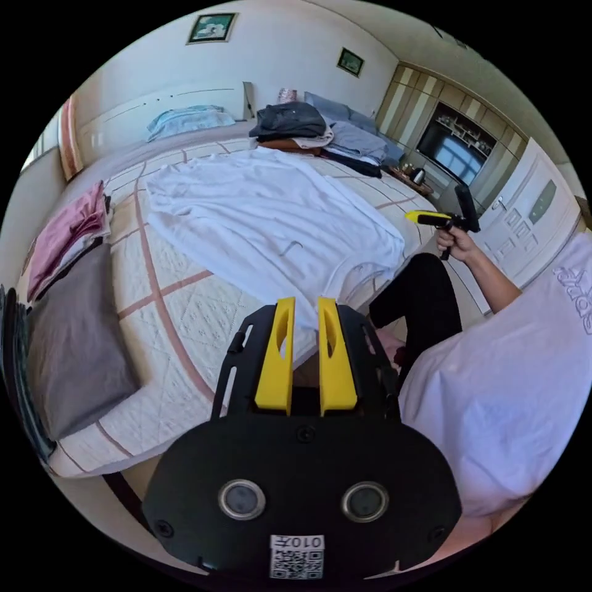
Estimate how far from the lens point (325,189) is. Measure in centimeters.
44.2 cm
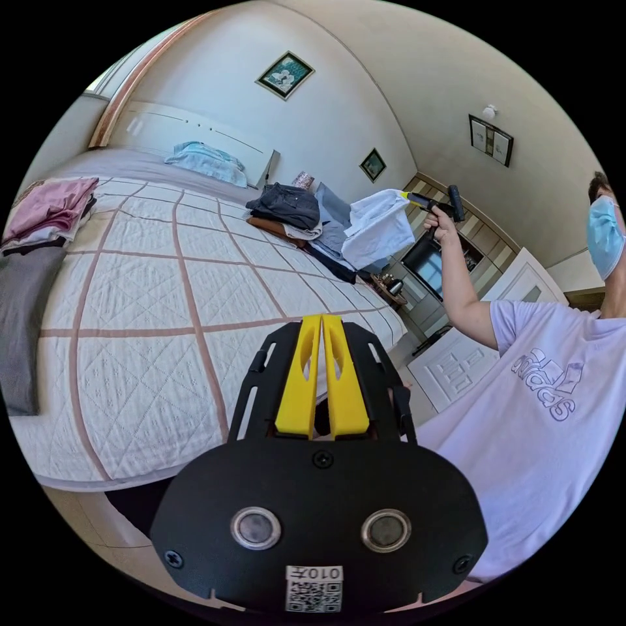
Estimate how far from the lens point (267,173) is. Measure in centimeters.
177.4 cm
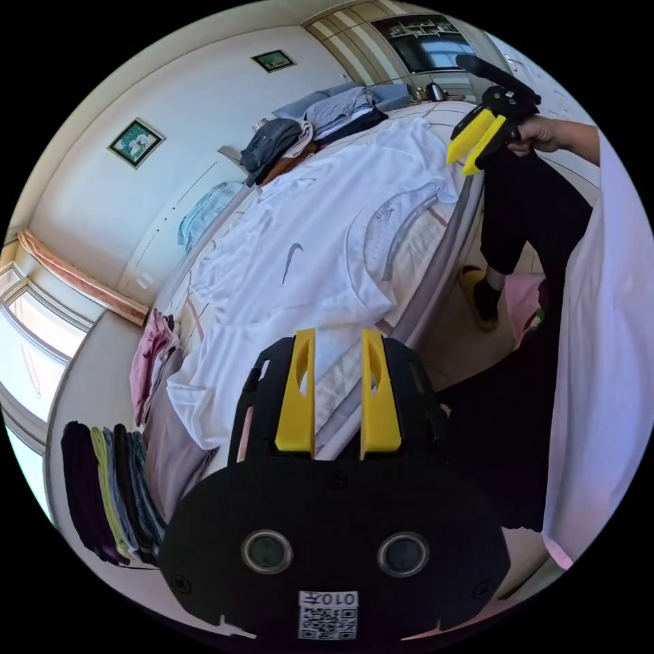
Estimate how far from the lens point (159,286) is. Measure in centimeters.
154.5 cm
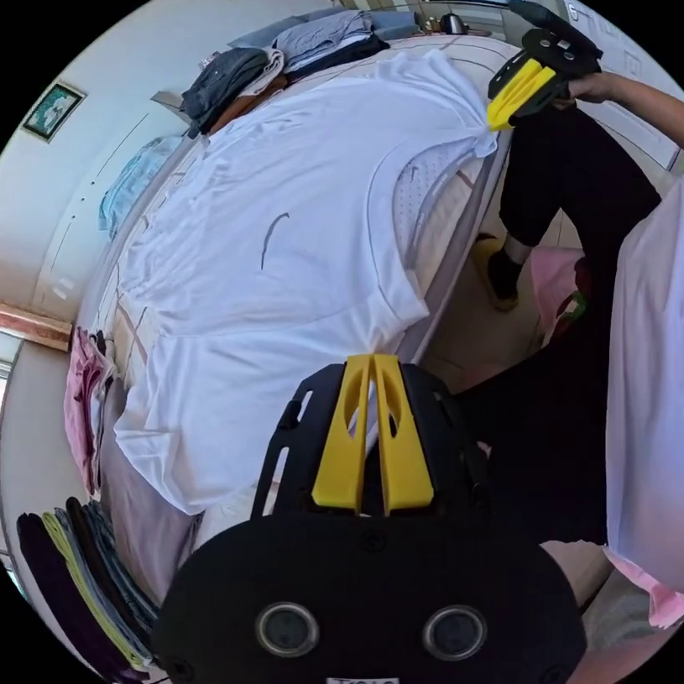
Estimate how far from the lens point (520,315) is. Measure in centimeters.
60.6 cm
